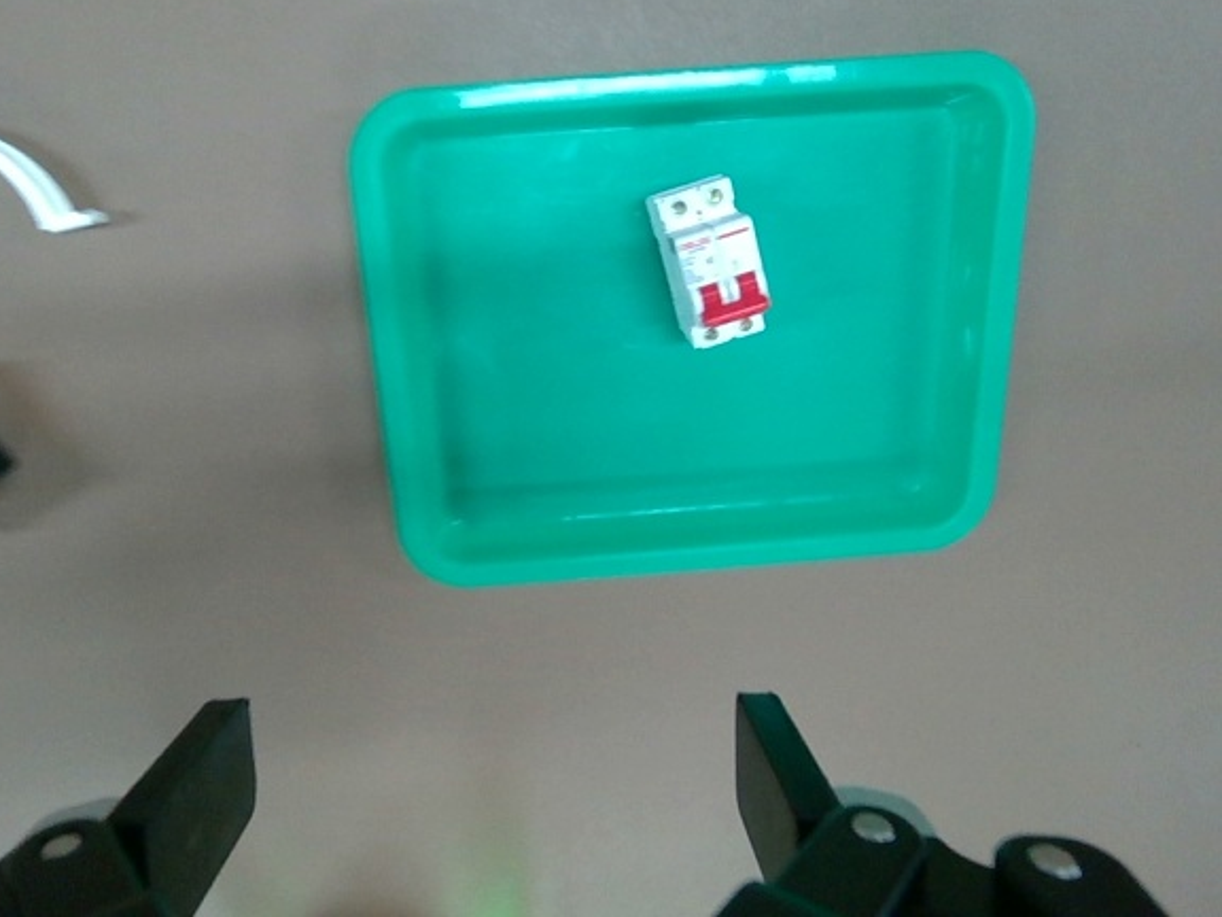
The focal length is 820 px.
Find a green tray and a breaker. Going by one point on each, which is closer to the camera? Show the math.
Green tray: at (565, 440), depth ≈ 46.8 cm
Breaker: at (705, 236), depth ≈ 36.9 cm
Depths: 36.9 < 46.8
Closer to the camera: breaker
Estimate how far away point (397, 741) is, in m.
0.532
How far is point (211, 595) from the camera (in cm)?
49.3
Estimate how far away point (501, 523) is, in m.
0.480
